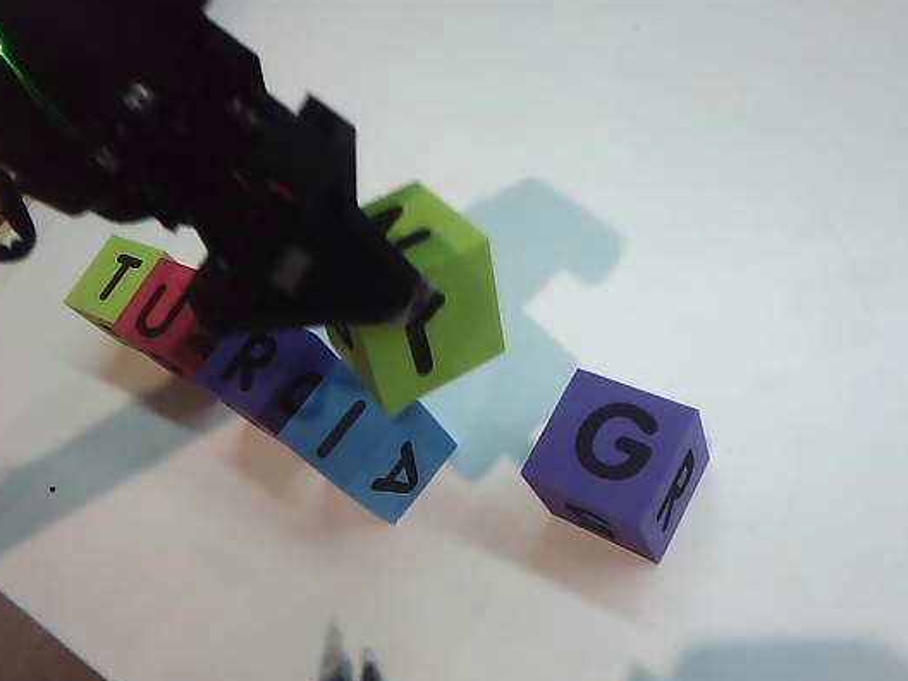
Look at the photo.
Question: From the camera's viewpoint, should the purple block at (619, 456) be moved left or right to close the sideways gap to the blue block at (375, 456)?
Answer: left

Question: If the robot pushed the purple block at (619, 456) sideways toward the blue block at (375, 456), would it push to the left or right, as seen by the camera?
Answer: left

